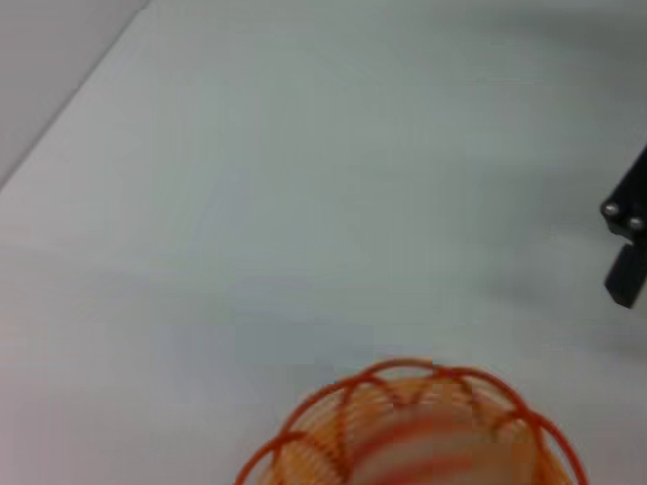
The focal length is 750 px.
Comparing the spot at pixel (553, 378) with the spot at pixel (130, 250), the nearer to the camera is the spot at pixel (553, 378).
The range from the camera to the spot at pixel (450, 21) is 0.53 m.
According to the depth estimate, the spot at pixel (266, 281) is 0.39 m from the camera.
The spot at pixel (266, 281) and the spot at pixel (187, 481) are 0.11 m apart.
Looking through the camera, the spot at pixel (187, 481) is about 0.32 m away.
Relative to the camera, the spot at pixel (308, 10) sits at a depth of 0.55 m.
